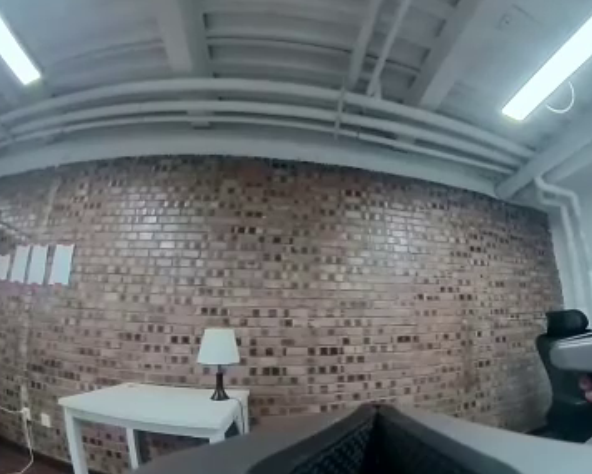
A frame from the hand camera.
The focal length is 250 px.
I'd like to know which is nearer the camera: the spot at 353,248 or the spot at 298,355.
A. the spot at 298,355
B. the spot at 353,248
A
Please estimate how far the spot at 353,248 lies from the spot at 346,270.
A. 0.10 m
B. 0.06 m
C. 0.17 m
C
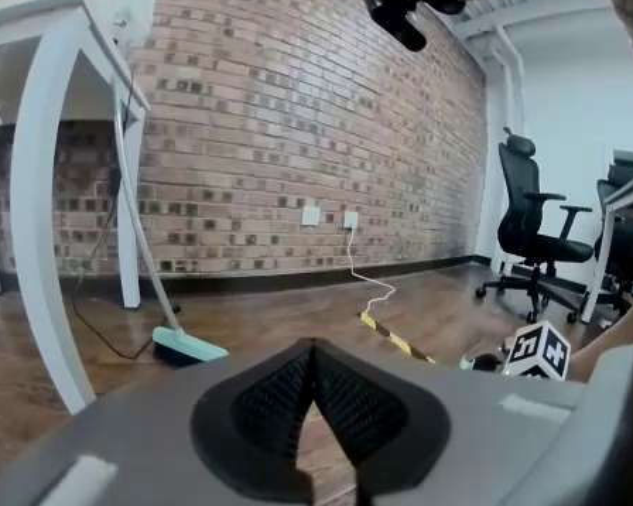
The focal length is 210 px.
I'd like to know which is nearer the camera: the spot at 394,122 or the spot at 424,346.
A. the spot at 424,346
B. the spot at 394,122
A
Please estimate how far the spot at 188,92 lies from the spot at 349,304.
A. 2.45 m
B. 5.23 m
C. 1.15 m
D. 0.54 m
C
